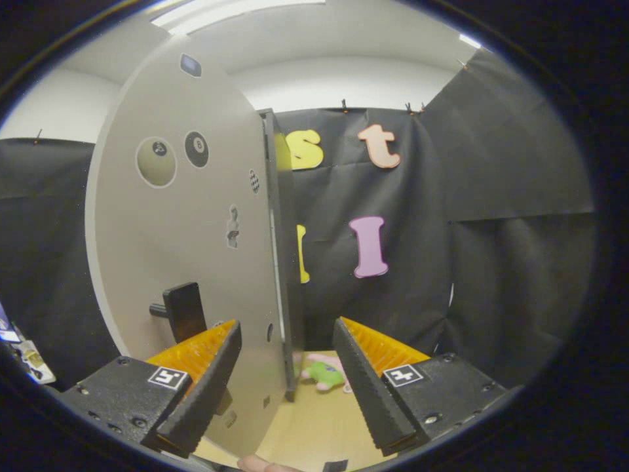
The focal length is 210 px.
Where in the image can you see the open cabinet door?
(183, 216)

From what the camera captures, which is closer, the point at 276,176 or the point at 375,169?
the point at 276,176

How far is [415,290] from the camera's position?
0.95 m

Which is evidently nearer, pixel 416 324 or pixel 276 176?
pixel 276 176

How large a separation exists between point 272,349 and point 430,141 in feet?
3.96

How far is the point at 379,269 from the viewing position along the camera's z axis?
95.8 cm

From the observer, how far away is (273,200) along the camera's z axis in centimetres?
43.5

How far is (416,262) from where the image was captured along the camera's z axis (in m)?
0.95

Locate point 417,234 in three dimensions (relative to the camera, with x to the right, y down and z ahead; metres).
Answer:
(0.494, -0.013, 0.941)

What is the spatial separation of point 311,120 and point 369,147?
0.33m

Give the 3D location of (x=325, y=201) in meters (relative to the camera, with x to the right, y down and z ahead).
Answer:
(0.055, -0.180, 0.972)

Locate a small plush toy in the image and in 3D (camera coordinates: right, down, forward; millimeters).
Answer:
[324,374], at (56, 522, 572)

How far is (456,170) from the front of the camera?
2.547 ft

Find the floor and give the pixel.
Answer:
(314,426)

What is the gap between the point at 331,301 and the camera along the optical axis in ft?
3.18

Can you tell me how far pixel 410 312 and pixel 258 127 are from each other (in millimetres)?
1087

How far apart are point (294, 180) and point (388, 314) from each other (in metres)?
0.88

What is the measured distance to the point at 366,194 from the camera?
3.144 ft

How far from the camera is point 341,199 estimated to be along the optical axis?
0.97 meters
